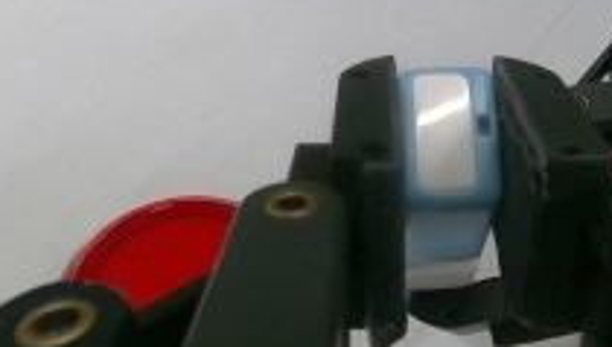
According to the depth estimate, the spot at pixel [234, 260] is seventy-two millimetres from the camera.
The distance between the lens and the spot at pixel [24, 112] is two hundred fifty-eight millimetres.
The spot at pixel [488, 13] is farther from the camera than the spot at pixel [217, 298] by two hundred seventy-four millimetres.
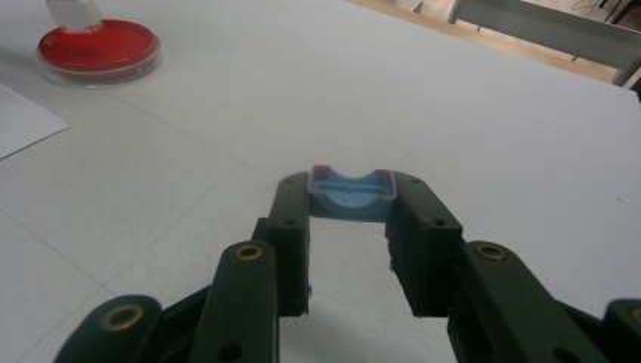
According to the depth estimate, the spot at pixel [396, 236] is eighty-seven millimetres from the camera.
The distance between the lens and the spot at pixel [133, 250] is one hundred fifty millimetres.
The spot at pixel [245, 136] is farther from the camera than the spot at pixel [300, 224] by one hundred forty millimetres.
